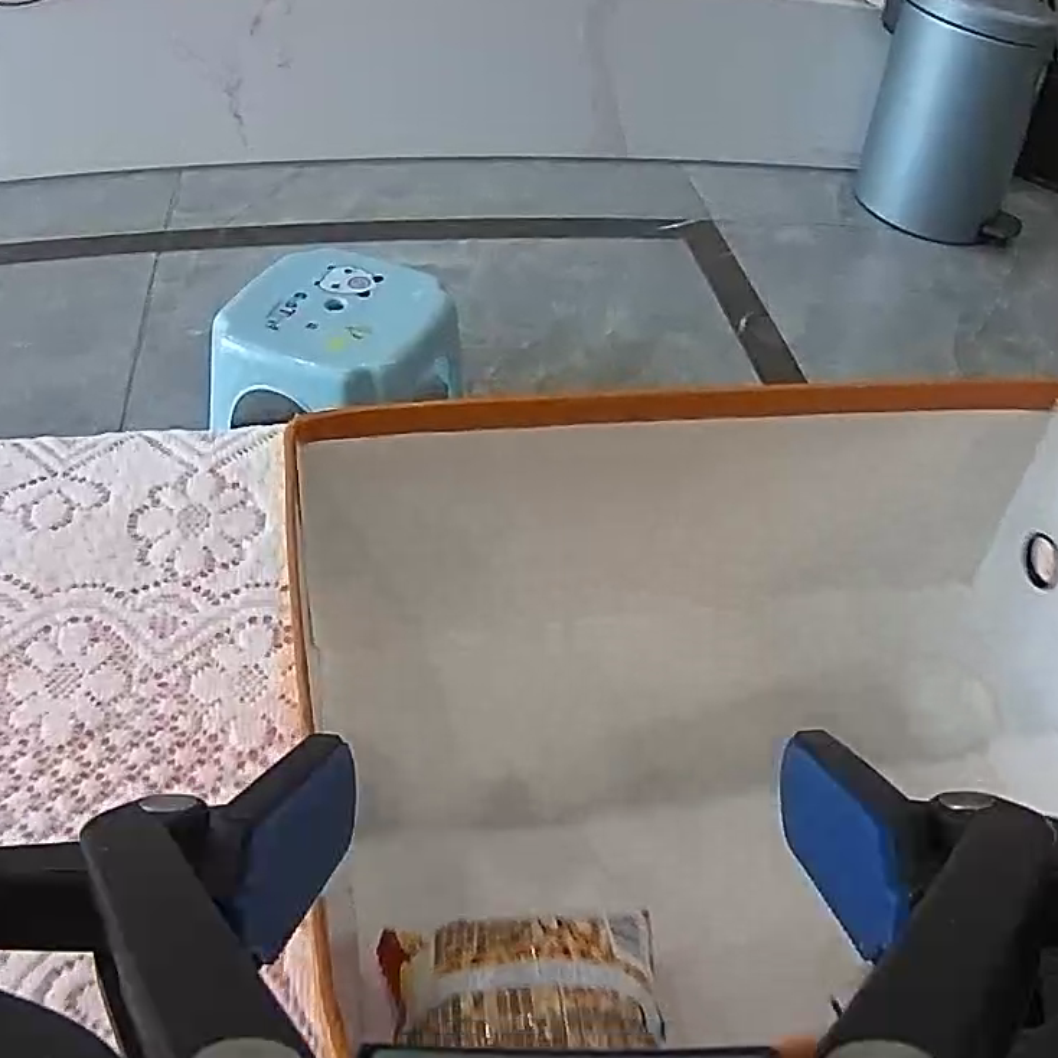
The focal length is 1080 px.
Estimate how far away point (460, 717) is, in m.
0.386
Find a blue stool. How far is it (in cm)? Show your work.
Location: (338, 320)
Endpoints: (207, 348), (456, 312)
Apparent span = √((456 - 207)² + (348 - 312)²) = 252 px
True span ≈ 24.6 cm
Depth = focal length × true span / apparent span = 1080 × 24.6 / 252 = 105.4 cm
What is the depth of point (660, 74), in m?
1.576
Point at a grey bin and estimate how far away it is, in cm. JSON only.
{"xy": [954, 108], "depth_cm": 147.2}
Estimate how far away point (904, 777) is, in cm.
38.5
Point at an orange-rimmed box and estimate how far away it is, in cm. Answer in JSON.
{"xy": [666, 411], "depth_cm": 35.6}
